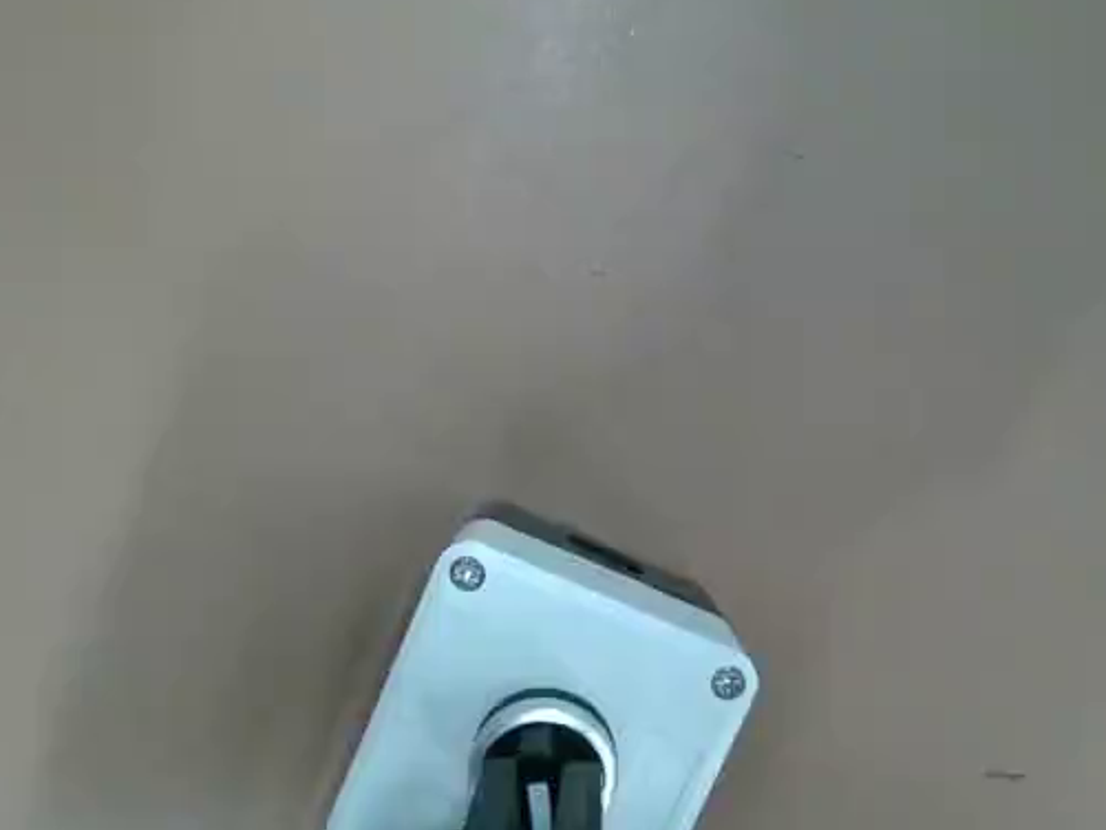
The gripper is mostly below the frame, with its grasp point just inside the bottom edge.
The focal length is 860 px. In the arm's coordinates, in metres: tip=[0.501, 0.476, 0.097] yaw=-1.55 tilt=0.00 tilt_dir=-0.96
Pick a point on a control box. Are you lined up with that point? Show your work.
Control box: at (636, 667)
Where the gripper would land: (564, 660)
Offset right in the image ≈ 0.017 m
Offset up in the image ≈ 0.019 m
Image right, in the arm's axes = (cos(yaw), sin(yaw)) = (cos(-1.55), sin(-1.55)) = (0.021, -1.000)
Image up, in the arm's axes = (-sin(yaw), cos(yaw)) = (1.000, 0.021)
Move = offset right * image right + offset up * image up = 0.017 * (0.021, -1.000) + 0.019 * (1.000, 0.021) = (0.019, -0.017) m
New position = tip + move = (0.501, 0.476) + (0.019, -0.017) = (0.520, 0.459) m
Length of the move = sqrt(0.019^2 + (-0.017)^2) = 0.025 m
Lined up (within 0.02 m)? 0.025 >= 0.02, so no
